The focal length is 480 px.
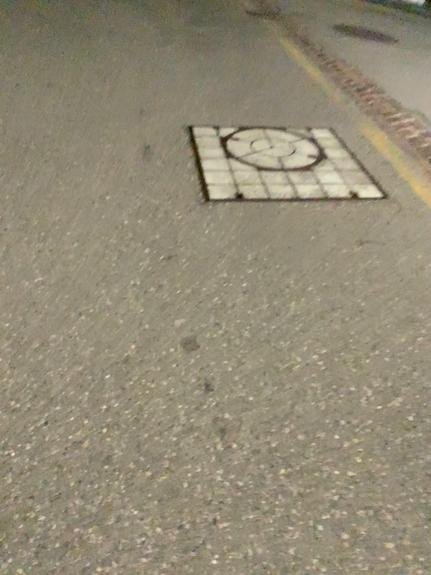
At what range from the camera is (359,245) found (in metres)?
2.51

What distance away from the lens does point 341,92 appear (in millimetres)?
4598

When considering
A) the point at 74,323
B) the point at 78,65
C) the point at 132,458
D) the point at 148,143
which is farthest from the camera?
the point at 78,65

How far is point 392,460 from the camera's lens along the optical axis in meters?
1.54

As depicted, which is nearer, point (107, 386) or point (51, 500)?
point (51, 500)

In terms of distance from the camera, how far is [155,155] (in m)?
3.18

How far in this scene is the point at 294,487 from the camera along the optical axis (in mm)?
1438

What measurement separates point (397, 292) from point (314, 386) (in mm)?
760

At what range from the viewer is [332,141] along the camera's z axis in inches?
141

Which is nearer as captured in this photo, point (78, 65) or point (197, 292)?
point (197, 292)

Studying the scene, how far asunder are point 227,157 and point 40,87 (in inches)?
80.4

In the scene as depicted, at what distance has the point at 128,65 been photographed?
493 centimetres

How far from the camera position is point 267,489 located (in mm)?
1426

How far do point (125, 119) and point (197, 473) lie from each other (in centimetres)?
294

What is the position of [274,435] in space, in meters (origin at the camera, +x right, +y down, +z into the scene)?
(0.20, 0.51, 1.57)

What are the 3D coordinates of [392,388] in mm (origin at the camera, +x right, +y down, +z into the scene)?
(659, 397, 1767)

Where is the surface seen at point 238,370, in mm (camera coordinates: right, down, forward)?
(87, 332, 1779)

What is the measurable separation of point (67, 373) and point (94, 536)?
591mm

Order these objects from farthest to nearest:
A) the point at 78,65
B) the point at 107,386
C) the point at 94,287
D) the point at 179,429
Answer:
the point at 78,65 → the point at 94,287 → the point at 107,386 → the point at 179,429

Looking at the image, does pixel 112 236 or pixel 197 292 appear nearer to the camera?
pixel 197 292

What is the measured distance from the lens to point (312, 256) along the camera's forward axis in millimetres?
2404

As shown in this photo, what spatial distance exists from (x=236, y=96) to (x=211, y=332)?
305cm

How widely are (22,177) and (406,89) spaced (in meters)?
3.73
